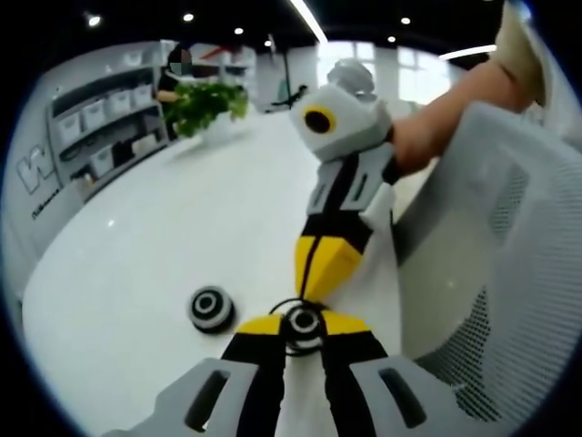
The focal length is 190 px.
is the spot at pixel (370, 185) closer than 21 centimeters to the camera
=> Yes
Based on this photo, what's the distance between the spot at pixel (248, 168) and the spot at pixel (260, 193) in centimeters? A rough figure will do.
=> 14
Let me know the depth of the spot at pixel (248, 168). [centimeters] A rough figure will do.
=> 42
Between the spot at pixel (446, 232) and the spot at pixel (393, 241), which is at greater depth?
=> spot at pixel (393, 241)
